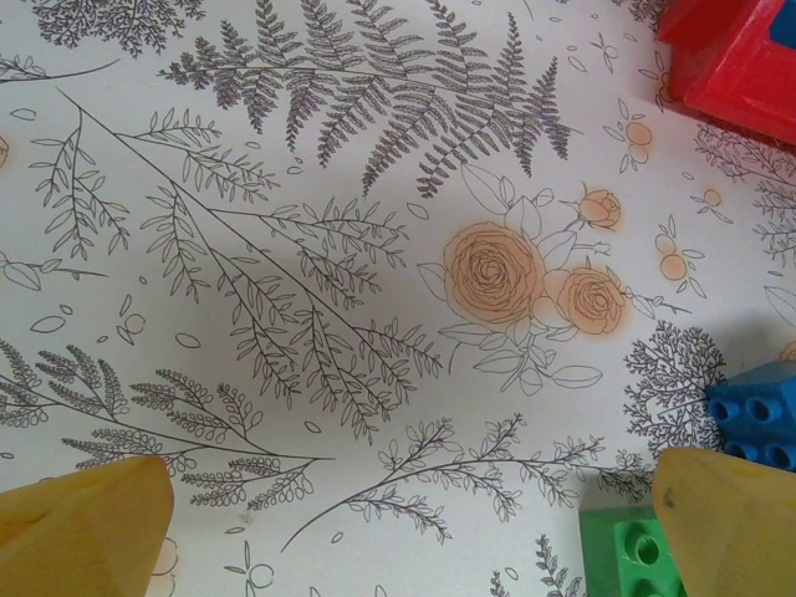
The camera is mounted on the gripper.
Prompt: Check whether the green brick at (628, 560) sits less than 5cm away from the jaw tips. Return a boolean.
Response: False

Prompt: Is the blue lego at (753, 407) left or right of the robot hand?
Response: Right

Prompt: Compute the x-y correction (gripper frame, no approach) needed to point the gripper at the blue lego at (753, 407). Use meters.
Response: 0.120m to the right, 0.035m down

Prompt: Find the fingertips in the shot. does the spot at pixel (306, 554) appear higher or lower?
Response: Lower

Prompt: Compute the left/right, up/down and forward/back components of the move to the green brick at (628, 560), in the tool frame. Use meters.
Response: 0.066m to the right, 0.062m down, 0.027m forward

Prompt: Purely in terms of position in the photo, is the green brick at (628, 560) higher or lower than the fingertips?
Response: Lower

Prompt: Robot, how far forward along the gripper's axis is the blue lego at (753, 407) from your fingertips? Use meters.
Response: About 0.065m

